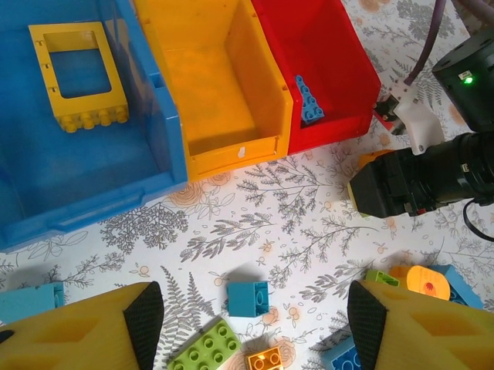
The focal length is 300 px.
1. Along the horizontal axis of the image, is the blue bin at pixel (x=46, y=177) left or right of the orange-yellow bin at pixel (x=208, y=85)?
Left.
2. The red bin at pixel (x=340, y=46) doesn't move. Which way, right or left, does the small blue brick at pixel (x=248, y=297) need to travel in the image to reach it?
Right.
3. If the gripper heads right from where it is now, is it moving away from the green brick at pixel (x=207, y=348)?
Yes.
